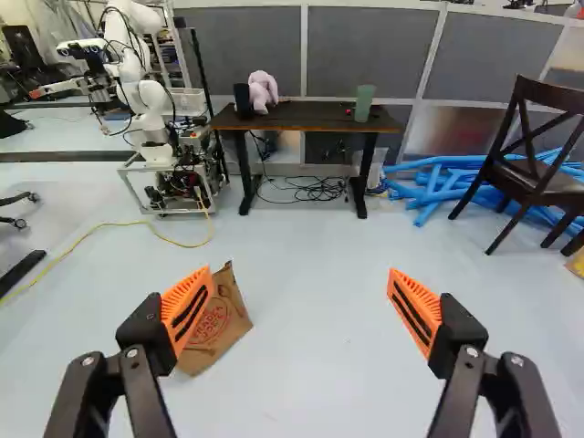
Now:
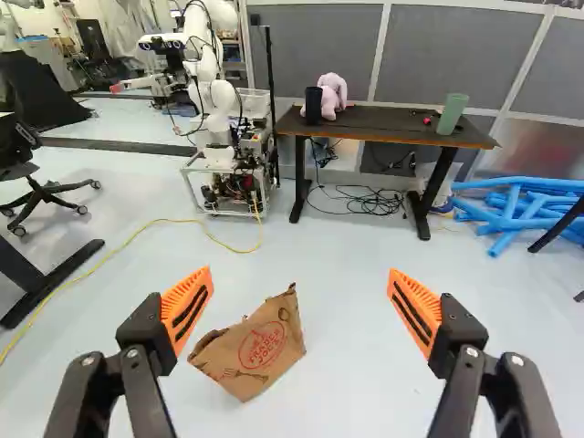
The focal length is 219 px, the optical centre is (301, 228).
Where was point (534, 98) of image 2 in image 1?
[443, 86]
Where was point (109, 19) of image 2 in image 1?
[40, 25]
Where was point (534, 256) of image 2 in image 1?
[452, 222]
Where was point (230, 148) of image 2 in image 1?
[167, 145]
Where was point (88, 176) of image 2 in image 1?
[25, 189]
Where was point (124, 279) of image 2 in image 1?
[68, 286]
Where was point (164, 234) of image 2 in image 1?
[110, 239]
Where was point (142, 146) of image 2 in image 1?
[84, 154]
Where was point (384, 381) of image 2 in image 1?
[323, 339]
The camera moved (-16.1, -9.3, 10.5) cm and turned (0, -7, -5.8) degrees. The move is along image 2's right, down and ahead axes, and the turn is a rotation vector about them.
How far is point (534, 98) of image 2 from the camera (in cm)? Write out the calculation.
Match in image 1: (443, 86)
Lens distortion: too large to triangulate
Depth by eye ≈ 127.1 cm
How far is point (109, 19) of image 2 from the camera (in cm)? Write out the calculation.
Match in image 1: (40, 25)
Lens distortion: too large to triangulate
Depth by eye ≈ 494.1 cm
